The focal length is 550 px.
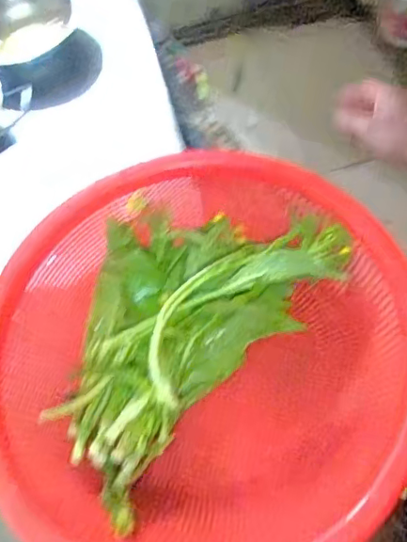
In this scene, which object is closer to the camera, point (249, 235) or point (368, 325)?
point (368, 325)

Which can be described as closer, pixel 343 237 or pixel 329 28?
pixel 343 237

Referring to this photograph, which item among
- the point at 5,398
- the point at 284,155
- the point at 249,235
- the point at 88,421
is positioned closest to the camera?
the point at 5,398

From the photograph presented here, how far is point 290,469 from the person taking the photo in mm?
543

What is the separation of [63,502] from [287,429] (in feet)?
0.727

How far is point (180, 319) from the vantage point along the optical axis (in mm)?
563

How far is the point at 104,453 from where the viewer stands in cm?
50.6

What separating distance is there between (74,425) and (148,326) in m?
0.109

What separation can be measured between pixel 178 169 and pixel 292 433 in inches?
11.21

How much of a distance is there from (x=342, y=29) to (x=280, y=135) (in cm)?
61.1

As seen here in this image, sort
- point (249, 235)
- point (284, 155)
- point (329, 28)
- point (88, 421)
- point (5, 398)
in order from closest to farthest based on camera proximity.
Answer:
point (5, 398) → point (88, 421) → point (249, 235) → point (284, 155) → point (329, 28)

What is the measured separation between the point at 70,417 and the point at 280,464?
0.205 metres

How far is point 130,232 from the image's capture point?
57.3 cm

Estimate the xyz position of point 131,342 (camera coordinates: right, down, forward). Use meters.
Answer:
(-0.070, 0.068, 0.553)

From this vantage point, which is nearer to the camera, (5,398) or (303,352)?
(5,398)

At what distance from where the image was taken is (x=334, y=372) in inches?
21.83

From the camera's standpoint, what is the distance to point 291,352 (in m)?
0.593

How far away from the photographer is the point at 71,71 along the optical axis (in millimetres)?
754

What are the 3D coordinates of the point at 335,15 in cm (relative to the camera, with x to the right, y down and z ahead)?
(47.2, -91.5, 189.6)

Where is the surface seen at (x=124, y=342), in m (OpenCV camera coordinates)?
(-0.076, 0.069, 0.551)

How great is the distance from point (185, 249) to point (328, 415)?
0.219 metres

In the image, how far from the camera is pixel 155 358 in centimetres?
54.2

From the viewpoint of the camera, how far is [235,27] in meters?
2.027
